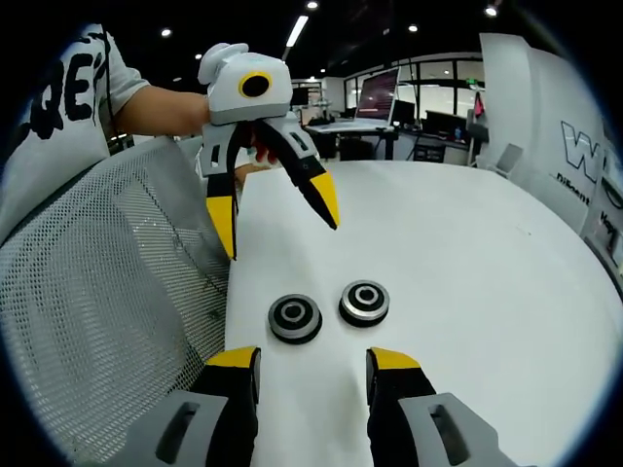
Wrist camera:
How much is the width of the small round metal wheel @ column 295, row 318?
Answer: Around 4.2 centimeters across.
